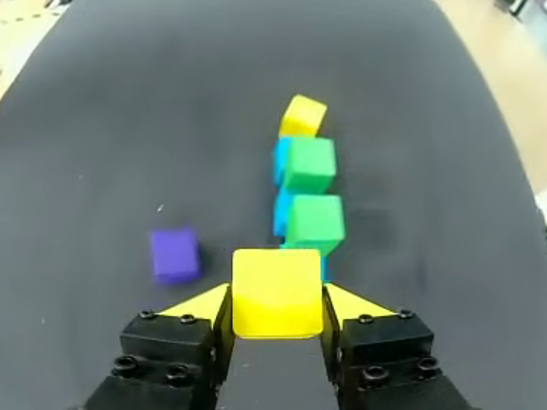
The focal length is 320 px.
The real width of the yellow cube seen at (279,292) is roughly 2.8cm.
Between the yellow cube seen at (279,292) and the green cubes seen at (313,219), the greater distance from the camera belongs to the green cubes.
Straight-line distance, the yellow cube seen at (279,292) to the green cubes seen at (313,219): 9.8cm.
